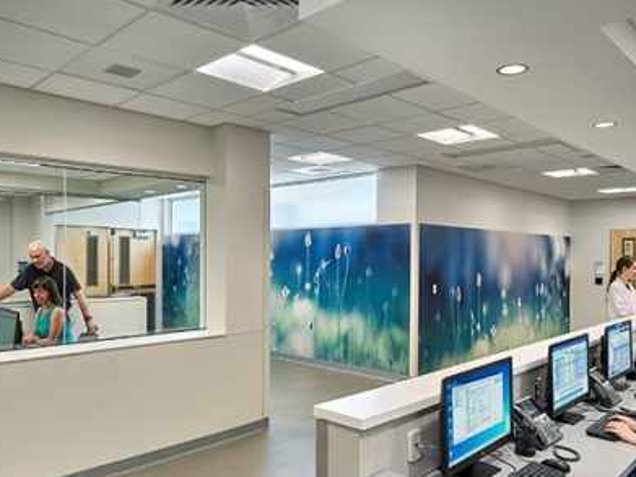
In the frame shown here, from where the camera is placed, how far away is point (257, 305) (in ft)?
16.0

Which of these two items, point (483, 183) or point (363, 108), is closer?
point (363, 108)

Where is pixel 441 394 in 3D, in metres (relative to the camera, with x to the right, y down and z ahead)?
(0.46, 0.57, 1.88)

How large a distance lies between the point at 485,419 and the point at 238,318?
2.99 metres

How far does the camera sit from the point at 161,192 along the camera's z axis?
4869 mm

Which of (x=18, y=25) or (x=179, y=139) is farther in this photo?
(x=179, y=139)

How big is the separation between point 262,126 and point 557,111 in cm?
250

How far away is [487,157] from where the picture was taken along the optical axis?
20.0ft

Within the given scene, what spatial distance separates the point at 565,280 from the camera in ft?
32.5

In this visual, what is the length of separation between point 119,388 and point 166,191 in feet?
5.87

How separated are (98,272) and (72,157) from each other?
102 cm

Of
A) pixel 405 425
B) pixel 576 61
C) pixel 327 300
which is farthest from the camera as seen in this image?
pixel 327 300

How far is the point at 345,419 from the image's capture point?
1763mm

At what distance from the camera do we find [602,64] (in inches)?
99.2

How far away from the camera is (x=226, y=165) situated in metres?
4.66

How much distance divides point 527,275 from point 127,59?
7.52 meters

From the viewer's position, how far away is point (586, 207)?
390 inches

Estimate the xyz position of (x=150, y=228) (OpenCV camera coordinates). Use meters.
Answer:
(-1.54, -0.08, 4.94)

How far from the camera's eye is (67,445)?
12.3 feet

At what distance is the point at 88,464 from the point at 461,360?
5.23m

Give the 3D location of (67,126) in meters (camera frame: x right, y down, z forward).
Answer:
(-1.82, -0.81, 3.94)

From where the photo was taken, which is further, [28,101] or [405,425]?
[28,101]

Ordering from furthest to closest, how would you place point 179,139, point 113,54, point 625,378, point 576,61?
point 179,139 > point 625,378 > point 113,54 > point 576,61
